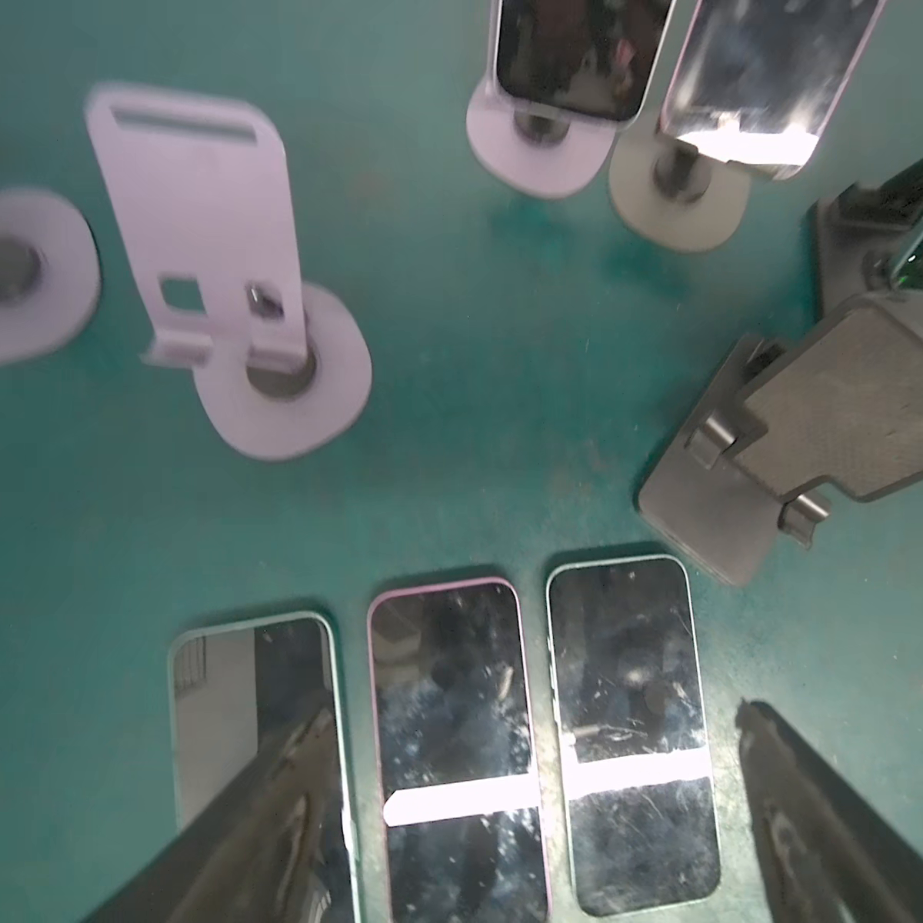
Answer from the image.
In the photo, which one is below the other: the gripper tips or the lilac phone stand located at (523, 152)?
The gripper tips

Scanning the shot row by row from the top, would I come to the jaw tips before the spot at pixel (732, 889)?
Yes

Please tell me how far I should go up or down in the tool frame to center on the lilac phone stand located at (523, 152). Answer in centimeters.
Up: 9.4 cm

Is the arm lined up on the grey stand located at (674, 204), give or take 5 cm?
No

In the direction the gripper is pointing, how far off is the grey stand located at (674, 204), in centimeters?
26.5 cm

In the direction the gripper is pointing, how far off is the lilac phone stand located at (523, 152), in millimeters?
274 mm

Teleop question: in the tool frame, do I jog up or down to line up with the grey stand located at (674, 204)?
Up

